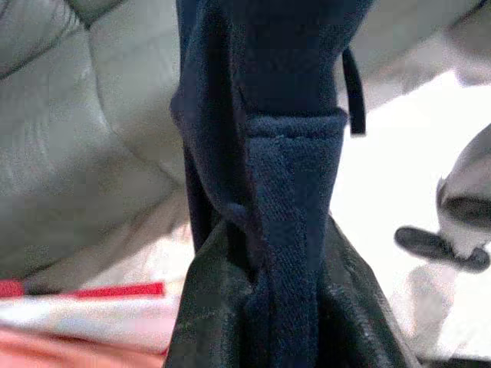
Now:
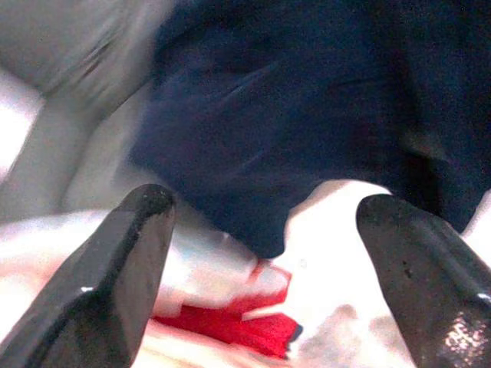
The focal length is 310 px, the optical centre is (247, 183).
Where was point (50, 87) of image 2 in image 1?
out of view
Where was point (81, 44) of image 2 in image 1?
out of view
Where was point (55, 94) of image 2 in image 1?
out of view
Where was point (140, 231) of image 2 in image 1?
on the gripper
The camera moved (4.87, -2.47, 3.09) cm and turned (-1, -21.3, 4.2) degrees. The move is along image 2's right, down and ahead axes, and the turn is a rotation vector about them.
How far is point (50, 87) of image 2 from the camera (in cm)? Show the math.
Match in image 1: out of view, so can't triangulate
Estimated depth ≈ 92.5 cm
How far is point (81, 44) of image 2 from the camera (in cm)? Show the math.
Match in image 1: out of view, so can't triangulate
Estimated depth ≈ 87.1 cm
